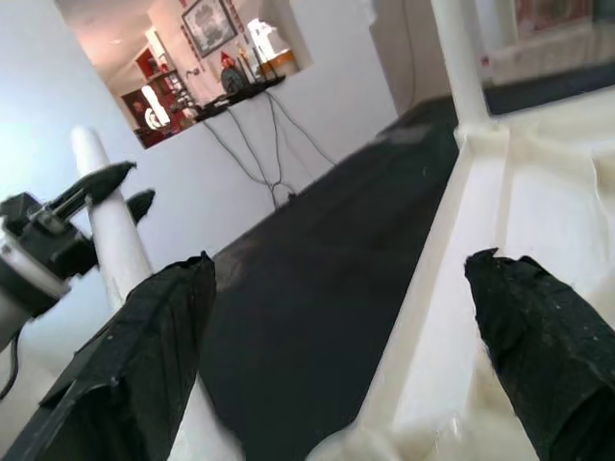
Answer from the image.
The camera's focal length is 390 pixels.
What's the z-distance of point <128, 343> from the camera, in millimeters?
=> 65
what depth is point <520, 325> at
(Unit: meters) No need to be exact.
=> 0.08
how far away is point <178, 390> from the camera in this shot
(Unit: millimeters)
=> 77
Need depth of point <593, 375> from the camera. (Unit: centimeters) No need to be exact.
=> 6
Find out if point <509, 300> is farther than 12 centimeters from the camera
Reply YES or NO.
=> NO
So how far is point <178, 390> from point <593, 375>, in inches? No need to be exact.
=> 3
